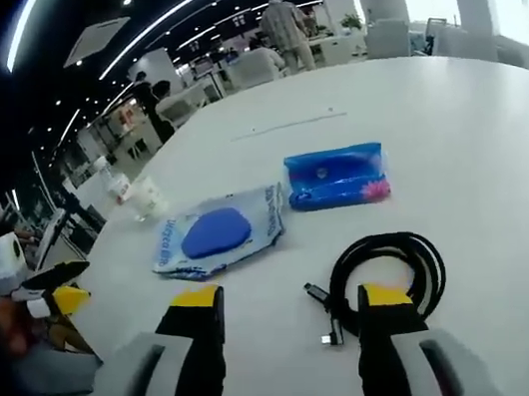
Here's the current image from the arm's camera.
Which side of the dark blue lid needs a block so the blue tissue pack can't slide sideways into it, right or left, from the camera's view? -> Right
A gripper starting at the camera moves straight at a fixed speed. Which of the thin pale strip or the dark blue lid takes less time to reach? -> The dark blue lid
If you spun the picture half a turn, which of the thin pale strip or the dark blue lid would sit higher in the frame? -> The dark blue lid
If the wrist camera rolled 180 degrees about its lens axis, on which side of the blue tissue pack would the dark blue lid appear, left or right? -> Right
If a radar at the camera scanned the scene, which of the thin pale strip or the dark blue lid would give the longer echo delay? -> The thin pale strip
